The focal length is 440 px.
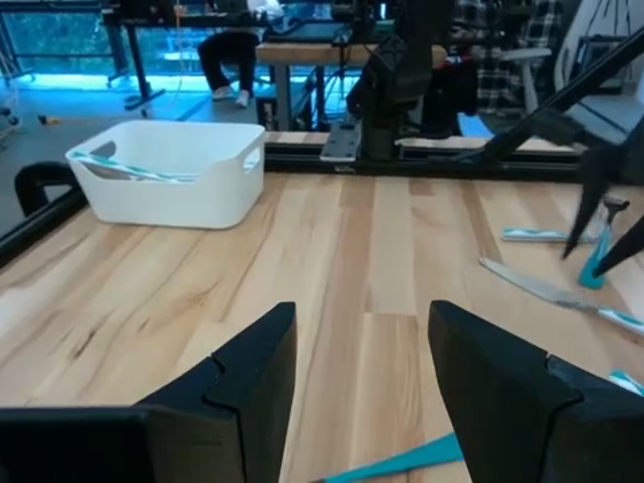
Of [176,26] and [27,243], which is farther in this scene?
[176,26]

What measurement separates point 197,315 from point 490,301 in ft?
0.820

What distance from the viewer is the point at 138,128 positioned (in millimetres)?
565

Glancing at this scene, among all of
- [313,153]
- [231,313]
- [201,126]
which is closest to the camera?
[231,313]

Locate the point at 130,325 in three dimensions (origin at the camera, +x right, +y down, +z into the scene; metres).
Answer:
(-0.157, 0.069, 0.355)

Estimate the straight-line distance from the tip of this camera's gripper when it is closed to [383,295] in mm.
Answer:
278

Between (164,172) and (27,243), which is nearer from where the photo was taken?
(27,243)

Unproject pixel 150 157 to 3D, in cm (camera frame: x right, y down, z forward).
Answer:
(-22.3, -10.9, 56.7)

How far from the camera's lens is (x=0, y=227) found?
221.8cm

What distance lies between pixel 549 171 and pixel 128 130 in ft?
1.837

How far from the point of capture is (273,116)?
242.9 cm

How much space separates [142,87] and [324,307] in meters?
4.624

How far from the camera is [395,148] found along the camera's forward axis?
611mm

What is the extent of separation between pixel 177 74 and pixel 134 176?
448.6 cm

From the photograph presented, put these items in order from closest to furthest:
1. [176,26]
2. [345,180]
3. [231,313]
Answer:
[231,313] → [345,180] → [176,26]

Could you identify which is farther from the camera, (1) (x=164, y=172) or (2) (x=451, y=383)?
(1) (x=164, y=172)

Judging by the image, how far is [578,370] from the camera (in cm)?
6.9

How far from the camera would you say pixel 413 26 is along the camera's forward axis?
0.497 m

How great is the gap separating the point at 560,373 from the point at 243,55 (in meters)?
4.308

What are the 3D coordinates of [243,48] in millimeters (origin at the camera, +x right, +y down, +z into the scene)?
(-710, -1738, 3932)

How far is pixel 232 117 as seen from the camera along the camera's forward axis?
11.603ft

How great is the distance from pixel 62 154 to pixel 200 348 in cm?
338.3

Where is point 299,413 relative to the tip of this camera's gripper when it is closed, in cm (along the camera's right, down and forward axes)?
(-2.5, 9.2, 17.1)

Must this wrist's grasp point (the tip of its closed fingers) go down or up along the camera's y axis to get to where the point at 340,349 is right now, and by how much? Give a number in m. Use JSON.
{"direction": "down", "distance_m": 0.062}

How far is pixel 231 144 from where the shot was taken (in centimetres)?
54.9

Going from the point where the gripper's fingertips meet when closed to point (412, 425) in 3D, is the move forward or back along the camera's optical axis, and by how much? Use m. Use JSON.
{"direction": "forward", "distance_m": 0.161}

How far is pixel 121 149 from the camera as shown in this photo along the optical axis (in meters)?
0.556
